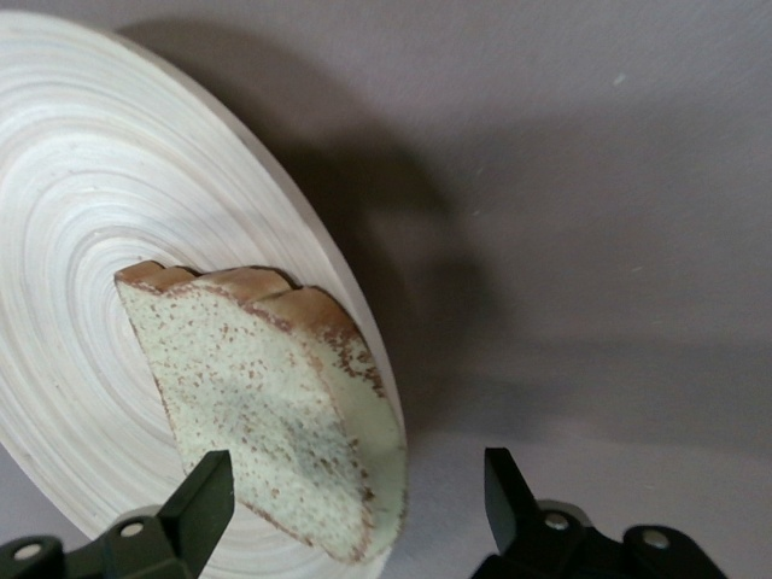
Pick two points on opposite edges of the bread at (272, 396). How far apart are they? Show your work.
Physical size ≈ 11.3 cm
Edges: (225, 272), (333, 556)
Size in the image = √((333 - 225)² + (556 - 272)²) = 304 px
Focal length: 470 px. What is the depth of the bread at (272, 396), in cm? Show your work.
Depth = focal length · physical size / size in the image = 470 · 11.3 / 304 = 17.5 cm
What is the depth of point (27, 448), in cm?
29.7
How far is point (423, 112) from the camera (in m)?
0.155
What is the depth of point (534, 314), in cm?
16.6
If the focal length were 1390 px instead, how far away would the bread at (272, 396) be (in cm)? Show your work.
Depth = focal length · physical size / size in the image = 1390 · 11.3 / 304 = 51.7 cm
